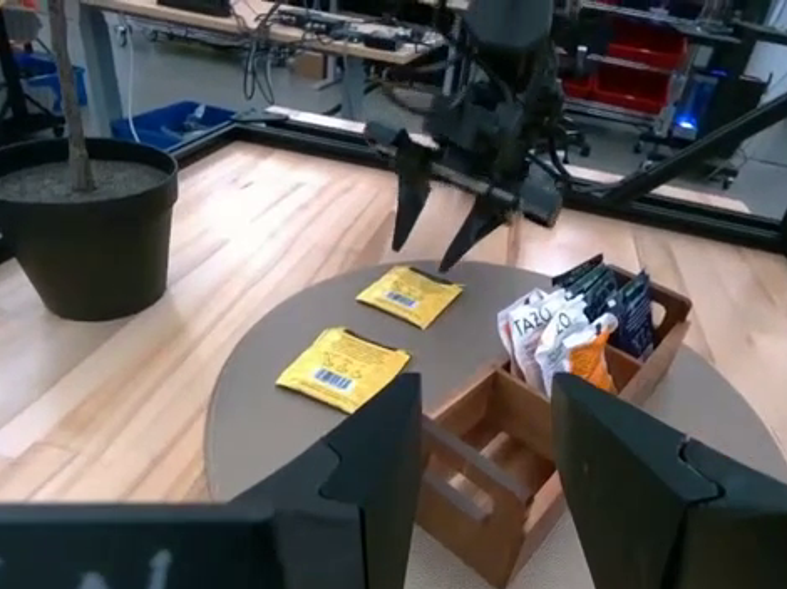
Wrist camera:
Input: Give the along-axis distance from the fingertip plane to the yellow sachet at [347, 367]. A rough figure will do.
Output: 24 centimeters
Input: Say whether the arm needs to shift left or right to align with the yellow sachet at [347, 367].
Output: Left
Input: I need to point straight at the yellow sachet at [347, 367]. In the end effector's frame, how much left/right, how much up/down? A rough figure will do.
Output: 7 centimeters to the left and 11 centimeters down
